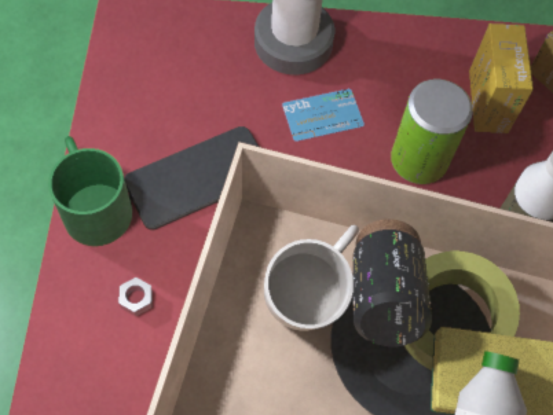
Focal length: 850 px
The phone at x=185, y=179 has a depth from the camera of 950 mm.
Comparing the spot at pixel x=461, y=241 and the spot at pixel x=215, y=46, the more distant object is the spot at pixel x=215, y=46.
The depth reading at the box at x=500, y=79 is 920 mm.
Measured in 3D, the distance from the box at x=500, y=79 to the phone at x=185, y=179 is 362 mm.
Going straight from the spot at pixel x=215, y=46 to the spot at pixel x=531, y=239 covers 443 mm.
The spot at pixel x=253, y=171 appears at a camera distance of 881 mm.
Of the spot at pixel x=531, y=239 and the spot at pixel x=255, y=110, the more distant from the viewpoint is the spot at pixel x=255, y=110.
